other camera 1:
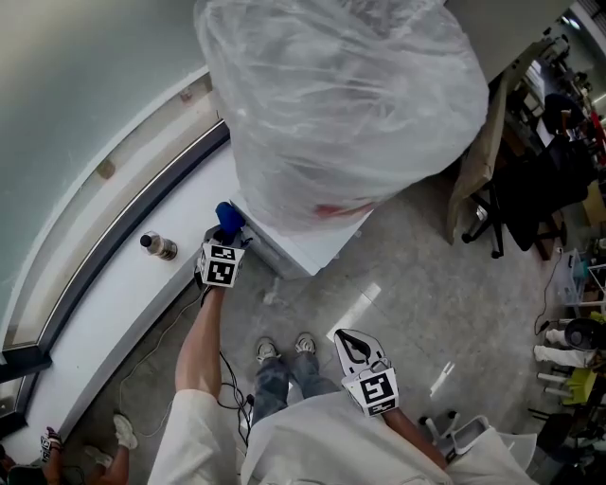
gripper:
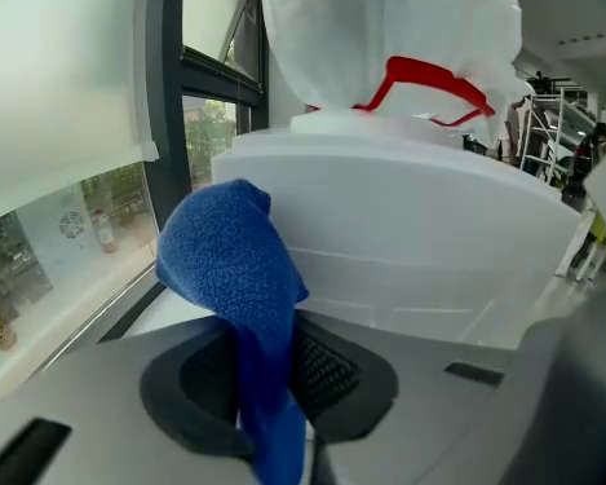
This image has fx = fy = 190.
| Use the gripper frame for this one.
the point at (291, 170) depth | 9.0 centimeters |
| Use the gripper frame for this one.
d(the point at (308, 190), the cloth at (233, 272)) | 5.3 centimeters |
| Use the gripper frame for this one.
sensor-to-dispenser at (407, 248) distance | 10.7 centimeters |
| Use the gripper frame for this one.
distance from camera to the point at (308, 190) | 9.5 centimeters |
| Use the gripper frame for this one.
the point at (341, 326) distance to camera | 8.5 centimeters |
